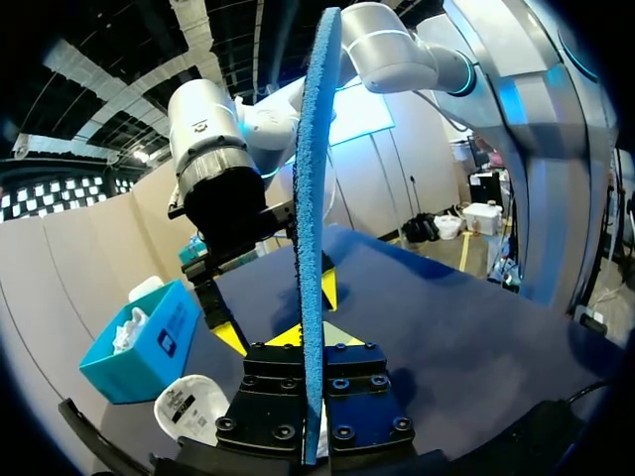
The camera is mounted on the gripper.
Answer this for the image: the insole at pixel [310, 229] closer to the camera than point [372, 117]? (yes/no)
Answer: Yes
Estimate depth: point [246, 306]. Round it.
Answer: Roughly 56 centimeters.
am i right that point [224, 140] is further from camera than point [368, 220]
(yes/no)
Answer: No
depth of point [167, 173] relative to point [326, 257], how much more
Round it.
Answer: It's 170 centimeters farther away.
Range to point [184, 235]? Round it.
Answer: Point [184, 235] sits about 210 centimeters away.
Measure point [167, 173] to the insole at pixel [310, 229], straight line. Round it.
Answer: Looks like 264 centimeters.
